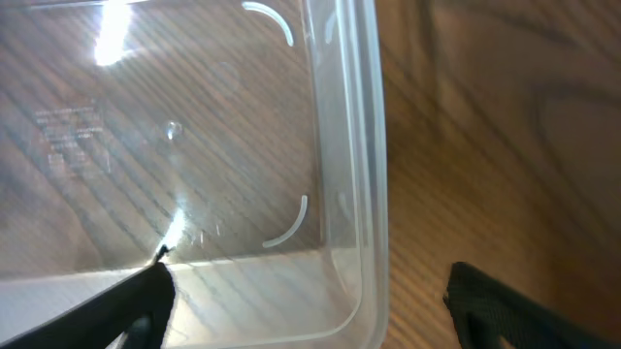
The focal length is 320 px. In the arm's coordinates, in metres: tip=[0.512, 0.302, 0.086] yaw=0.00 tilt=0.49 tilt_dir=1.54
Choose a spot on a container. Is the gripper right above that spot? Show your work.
Container: pixel (192, 142)
Where the gripper would land: (305, 241)
Error right in the picture: about -0.068 m
Error up in the picture: about 0.059 m
Picture right, in the arm's axes = (cos(yaw), sin(yaw)) = (cos(0.00), sin(0.00)) = (1.000, 0.000)
Picture up, in the arm's axes = (-sin(yaw), cos(yaw)) = (0.000, 1.000)
Move = error right * picture right + error up * picture up = -0.068 * (1.000, 0.000) + 0.059 * (0.000, 1.000) = (-0.068, 0.059) m
Goal = tip + move = (0.512, 0.302) + (-0.068, 0.059) = (0.444, 0.361) m
Length of the move = sqrt((-0.068)^2 + 0.059^2) = 0.090 m
Lined up (within 0.02 m)? 0.090 >= 0.02, so no
